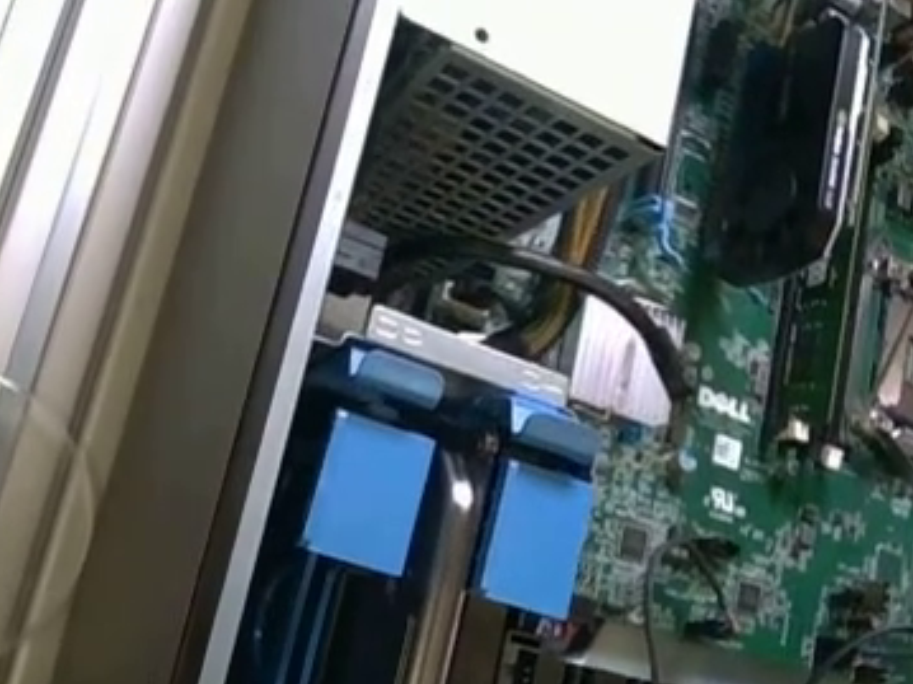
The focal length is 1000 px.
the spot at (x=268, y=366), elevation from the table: 16.8 centimeters.
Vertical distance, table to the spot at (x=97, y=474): 0.0 centimeters.
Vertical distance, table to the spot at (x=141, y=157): 0.0 centimeters.
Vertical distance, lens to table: 32.7 centimeters.
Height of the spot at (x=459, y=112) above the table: 14.2 centimeters.
